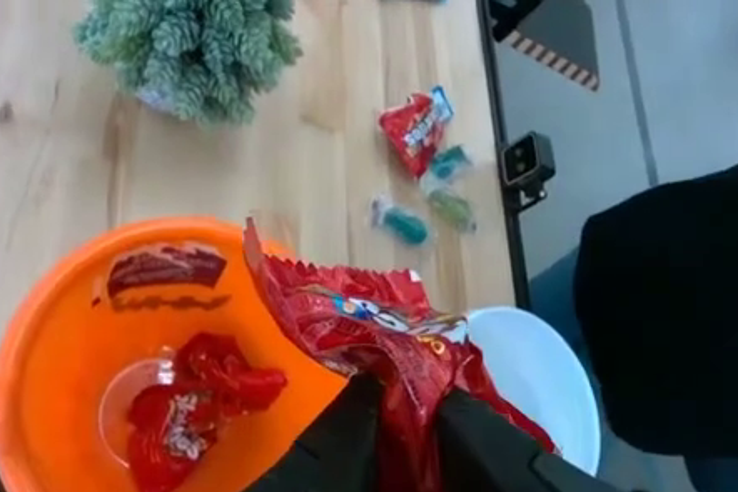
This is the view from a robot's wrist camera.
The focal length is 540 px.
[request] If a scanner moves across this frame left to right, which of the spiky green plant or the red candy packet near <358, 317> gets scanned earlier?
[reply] the spiky green plant
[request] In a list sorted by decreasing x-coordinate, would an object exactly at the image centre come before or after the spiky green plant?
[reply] before
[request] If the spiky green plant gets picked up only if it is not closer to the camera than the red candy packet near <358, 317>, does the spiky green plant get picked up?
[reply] yes
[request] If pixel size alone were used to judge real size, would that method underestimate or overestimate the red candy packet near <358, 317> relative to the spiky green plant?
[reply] overestimate
